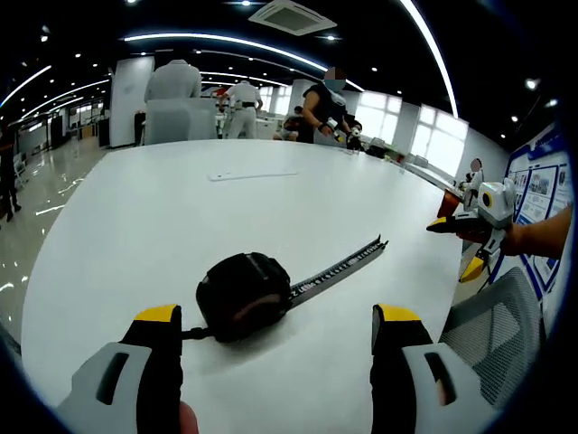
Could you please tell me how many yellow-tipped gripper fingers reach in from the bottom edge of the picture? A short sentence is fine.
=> There are two yellow-tipped gripper fingers at the bottom edge.
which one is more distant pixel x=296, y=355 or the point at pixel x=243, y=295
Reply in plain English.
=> The more distant is pixel x=296, y=355.
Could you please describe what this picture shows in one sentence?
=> A black tape measure with its tape partly pulled out lies on a white table between two gripper fingers, with people and bright windows in the background of a large room.
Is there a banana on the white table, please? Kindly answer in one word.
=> No
